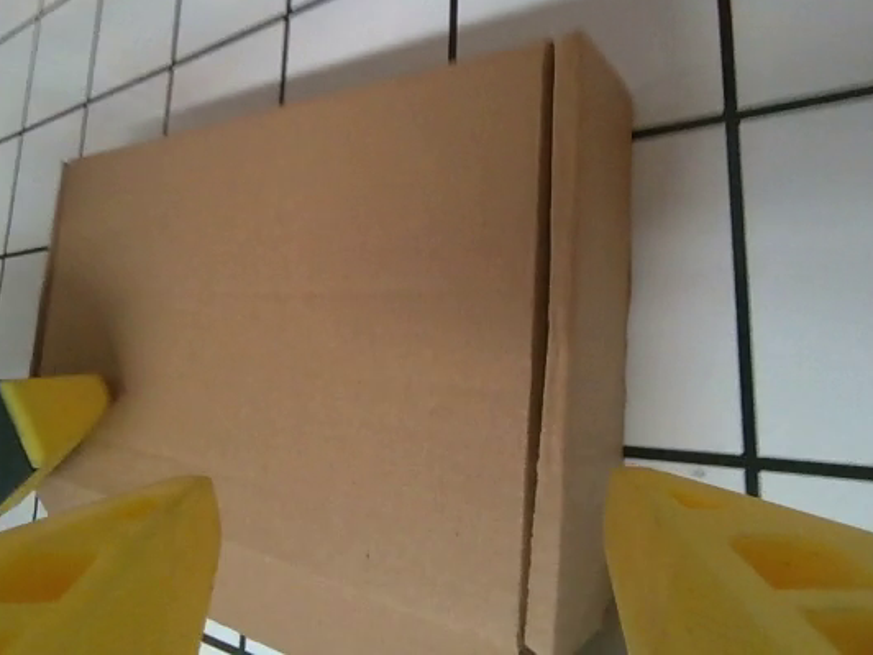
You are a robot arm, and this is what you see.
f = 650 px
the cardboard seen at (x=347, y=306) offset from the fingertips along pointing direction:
10.8 centimeters
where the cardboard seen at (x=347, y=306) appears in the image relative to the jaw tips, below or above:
above
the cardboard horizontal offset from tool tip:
1.7 centimeters left
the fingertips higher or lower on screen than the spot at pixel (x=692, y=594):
higher
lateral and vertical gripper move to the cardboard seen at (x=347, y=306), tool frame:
1.7 centimeters left; 2.9 centimeters down
